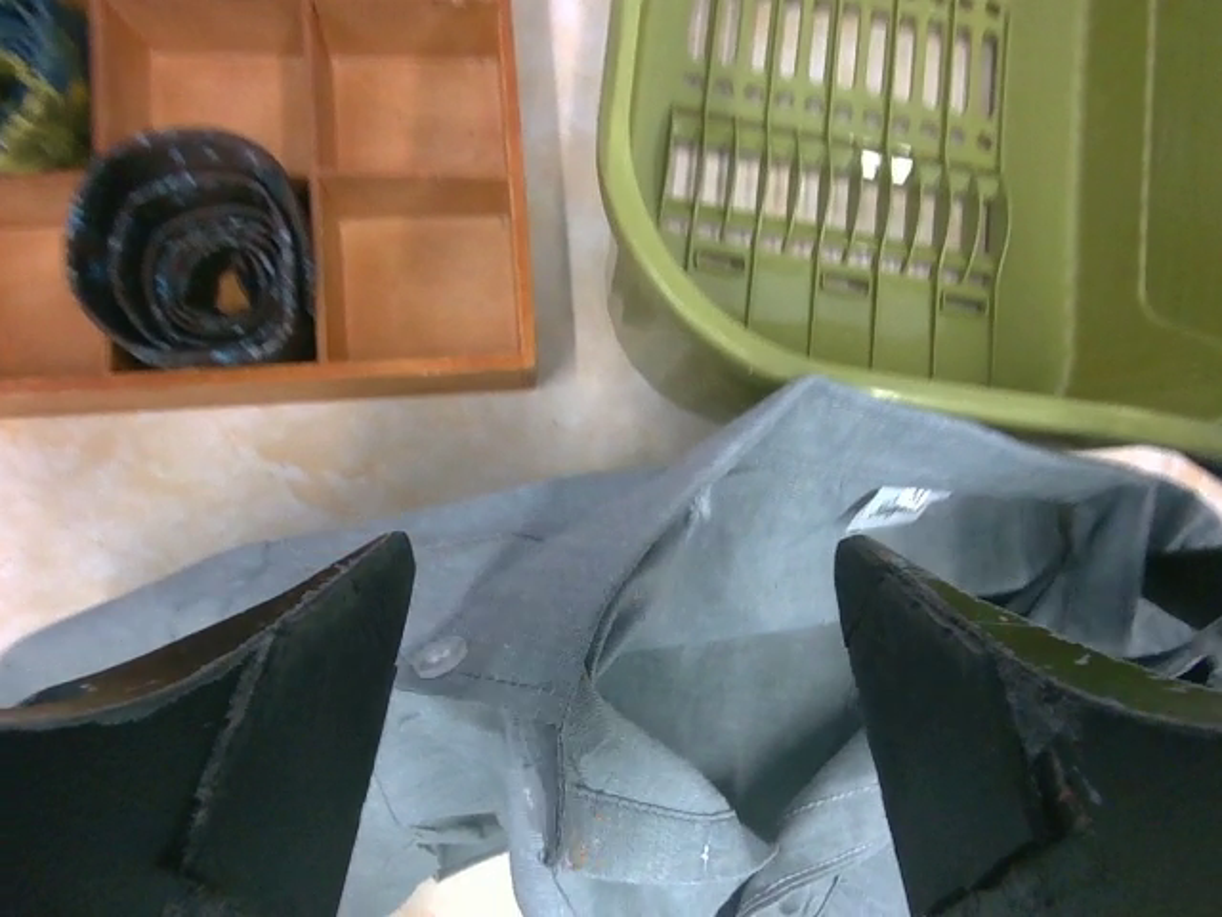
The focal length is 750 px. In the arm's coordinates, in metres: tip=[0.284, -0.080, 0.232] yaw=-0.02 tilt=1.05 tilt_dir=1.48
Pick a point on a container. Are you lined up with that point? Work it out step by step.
Container: pixel (944, 205)
Where the gripper would land, going straight down: (574, 576)
Error right in the picture ~ 0.187 m
Error up in the picture ~ 0.190 m
Picture right, in the arm's axes = (cos(yaw), sin(yaw)) = (cos(-0.02), sin(-0.02)) = (1.000, -0.020)
Picture up, in the arm's axes = (-sin(yaw), cos(yaw)) = (0.020, 1.000)
Move = error right * picture right + error up * picture up = 0.187 * (1.000, -0.020) + 0.190 * (0.020, 1.000) = (0.191, 0.186) m
Goal = tip + move = (0.284, -0.080) + (0.191, 0.186) = (0.475, 0.106) m
Distance to move = sqrt(0.191**2 + 0.186**2) = 0.267 m
Lined up (within 0.02 m)? 0.267 >= 0.02, so no
